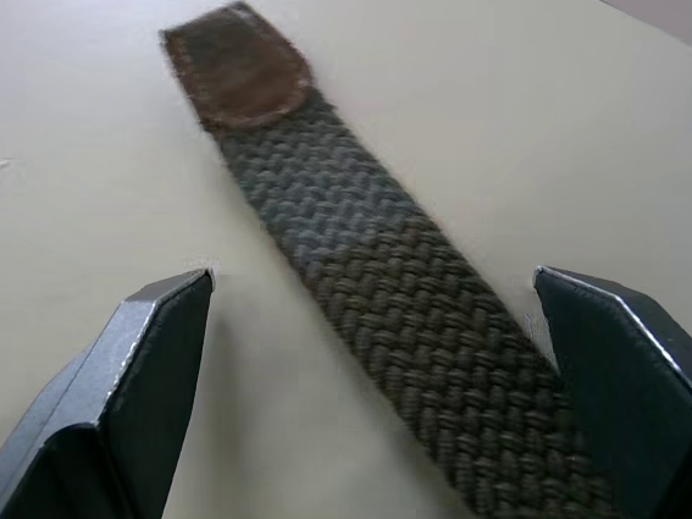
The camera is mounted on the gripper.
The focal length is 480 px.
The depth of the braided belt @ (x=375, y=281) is 3.7 inches.
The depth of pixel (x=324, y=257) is 3.8 inches.
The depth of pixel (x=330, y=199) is 4.0 inches.
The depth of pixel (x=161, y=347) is 2.8 inches.
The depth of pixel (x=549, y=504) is 3.0 inches.
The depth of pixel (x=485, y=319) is 3.6 inches.
